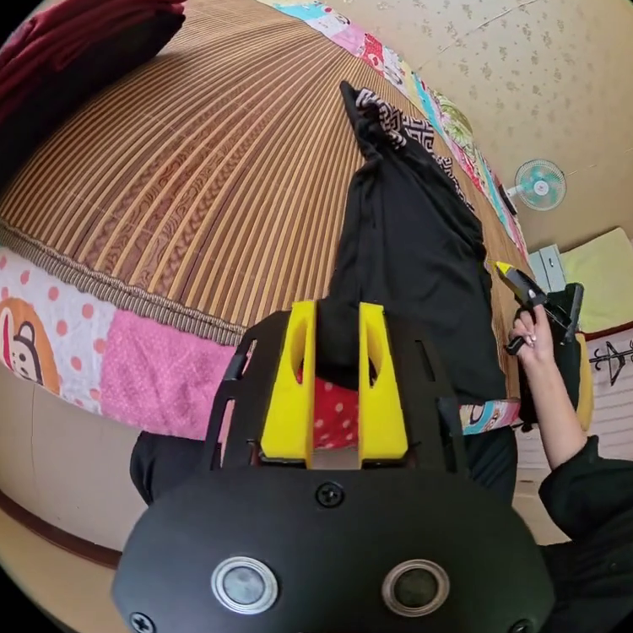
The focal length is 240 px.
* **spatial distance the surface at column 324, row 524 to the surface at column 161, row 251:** 161 mm
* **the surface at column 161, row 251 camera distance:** 134 mm
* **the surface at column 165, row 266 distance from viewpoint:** 133 mm
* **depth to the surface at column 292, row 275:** 180 mm
